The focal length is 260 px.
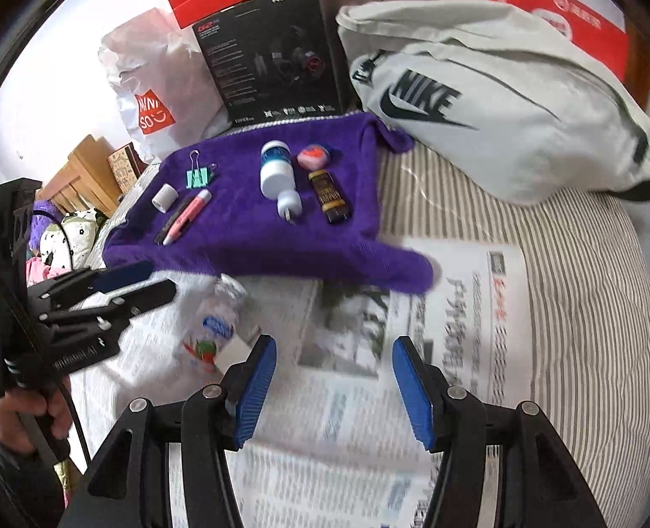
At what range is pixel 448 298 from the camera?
181mm

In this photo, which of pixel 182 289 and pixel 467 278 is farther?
pixel 182 289

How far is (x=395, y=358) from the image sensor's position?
0.108 metres

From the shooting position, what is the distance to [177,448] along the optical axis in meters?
0.148

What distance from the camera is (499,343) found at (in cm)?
15.3

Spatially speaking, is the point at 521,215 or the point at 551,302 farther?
the point at 521,215

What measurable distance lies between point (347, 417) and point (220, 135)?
1.634ft

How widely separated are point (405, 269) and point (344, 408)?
10.6 centimetres

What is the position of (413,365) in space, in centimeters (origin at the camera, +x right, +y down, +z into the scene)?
(3.3, 3.8, 8.9)

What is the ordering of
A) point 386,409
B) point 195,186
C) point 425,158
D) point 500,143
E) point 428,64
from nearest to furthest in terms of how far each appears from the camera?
point 386,409, point 500,143, point 428,64, point 425,158, point 195,186

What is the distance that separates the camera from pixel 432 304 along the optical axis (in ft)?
0.598

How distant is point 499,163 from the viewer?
19.5 cm

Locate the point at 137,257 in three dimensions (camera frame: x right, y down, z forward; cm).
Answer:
(-22.2, -1.0, 25.2)

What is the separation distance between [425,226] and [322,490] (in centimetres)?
22.9

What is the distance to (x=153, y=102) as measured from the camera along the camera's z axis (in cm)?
30.0

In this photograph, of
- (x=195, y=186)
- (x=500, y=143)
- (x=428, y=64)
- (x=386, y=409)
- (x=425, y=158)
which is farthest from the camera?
(x=195, y=186)

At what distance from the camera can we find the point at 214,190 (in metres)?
0.318

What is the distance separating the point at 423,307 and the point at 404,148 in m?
0.208

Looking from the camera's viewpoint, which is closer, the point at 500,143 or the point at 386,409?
the point at 386,409

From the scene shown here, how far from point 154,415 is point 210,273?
191mm

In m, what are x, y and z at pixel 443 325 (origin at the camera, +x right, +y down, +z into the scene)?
(0.086, 0.044, 0.172)

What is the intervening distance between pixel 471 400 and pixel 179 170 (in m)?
0.455

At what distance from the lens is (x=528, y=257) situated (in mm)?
187
